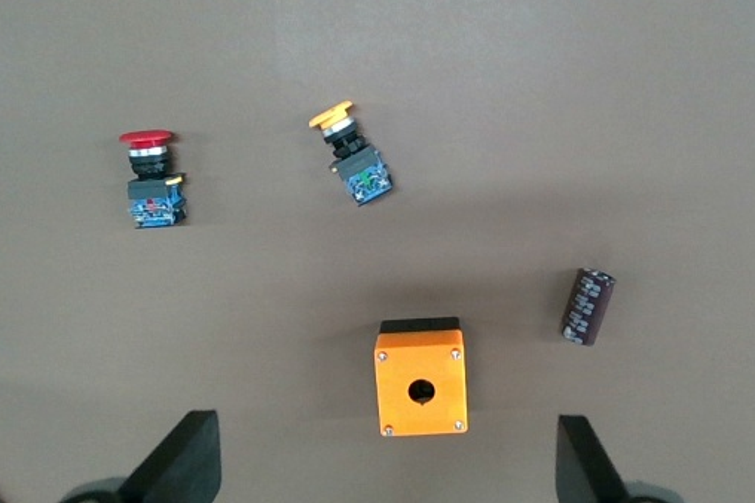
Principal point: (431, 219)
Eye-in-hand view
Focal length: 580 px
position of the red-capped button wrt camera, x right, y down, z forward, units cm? [-23.2, -6.4, 45.8]
